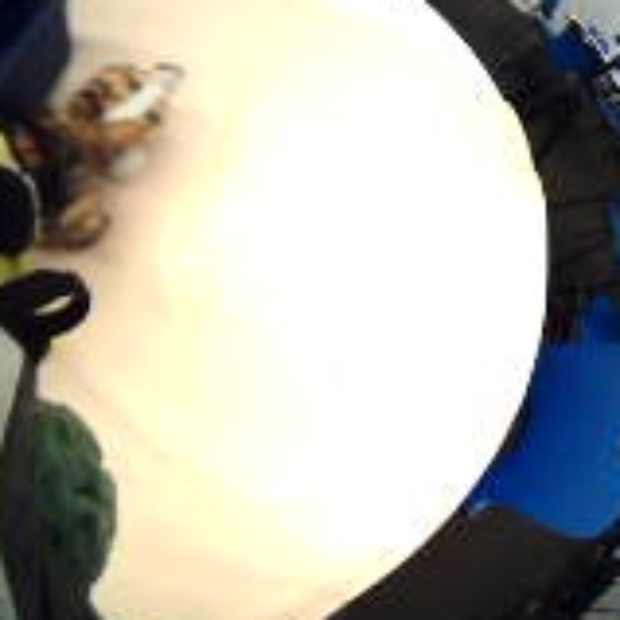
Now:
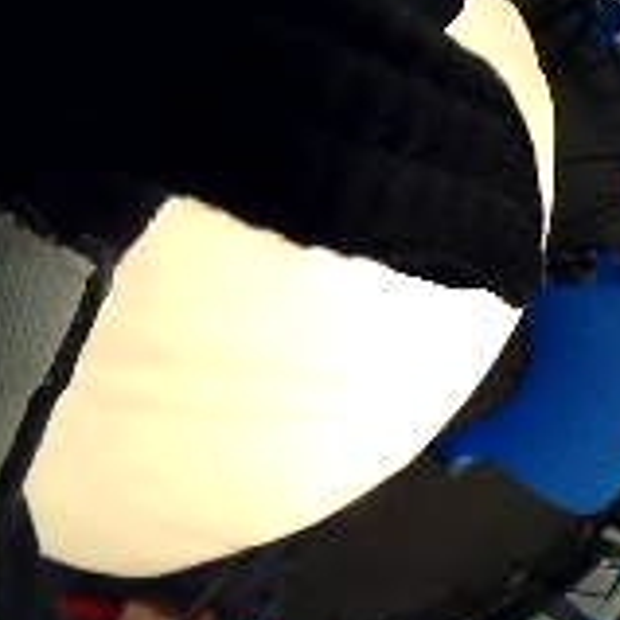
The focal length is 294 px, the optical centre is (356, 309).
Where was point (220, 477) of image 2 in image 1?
[318, 555]
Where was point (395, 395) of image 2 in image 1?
[437, 479]
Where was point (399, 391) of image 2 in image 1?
[439, 475]
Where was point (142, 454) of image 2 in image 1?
[260, 548]
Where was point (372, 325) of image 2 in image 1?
[421, 434]
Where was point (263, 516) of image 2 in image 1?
[346, 577]
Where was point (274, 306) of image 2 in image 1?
[357, 432]
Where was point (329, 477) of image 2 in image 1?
[393, 543]
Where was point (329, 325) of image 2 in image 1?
[393, 439]
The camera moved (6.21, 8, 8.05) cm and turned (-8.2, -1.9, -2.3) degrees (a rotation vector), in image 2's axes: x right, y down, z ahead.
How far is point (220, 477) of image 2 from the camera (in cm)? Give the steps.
In image 1: (318, 555)
Lens distortion: too large to triangulate
Estimated depth ≈ 18.5 cm
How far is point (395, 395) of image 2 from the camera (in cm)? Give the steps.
In image 1: (437, 479)
Lens distortion: too large to triangulate
Estimated depth ≈ 24.2 cm
